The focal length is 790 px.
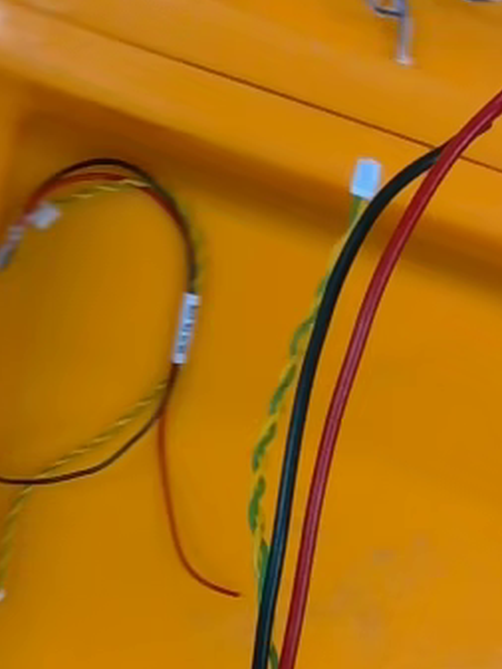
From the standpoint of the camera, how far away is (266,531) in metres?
0.283

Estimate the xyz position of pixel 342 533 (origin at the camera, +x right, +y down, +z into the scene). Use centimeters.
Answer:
(3.4, 7.3, 28.3)

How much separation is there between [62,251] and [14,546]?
0.368 feet

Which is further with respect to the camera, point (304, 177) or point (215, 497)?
point (215, 497)

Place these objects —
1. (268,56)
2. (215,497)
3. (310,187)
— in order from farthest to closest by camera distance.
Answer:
(215,497) > (310,187) > (268,56)

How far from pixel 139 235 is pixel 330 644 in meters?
0.167

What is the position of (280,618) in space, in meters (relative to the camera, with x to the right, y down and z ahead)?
(0.011, 0.108, 0.288)

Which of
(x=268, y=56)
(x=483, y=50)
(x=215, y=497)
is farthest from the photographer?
(x=215, y=497)

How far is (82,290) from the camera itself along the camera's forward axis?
10.79 inches

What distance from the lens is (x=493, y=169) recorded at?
201mm

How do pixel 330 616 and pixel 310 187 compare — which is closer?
pixel 310 187

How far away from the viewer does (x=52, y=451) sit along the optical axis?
0.929 feet

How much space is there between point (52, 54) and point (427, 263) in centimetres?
13.3

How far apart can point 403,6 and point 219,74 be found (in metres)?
0.086

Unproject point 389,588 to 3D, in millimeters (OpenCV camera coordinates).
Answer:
(52, 96, 285)

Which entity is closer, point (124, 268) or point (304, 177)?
point (304, 177)

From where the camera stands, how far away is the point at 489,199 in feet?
0.659

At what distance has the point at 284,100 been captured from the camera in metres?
0.201

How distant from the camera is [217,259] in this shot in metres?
0.270

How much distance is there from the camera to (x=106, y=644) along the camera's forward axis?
0.294 m

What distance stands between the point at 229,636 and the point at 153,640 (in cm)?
3.0

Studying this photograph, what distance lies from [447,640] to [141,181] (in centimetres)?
20.1

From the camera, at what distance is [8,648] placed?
297 millimetres
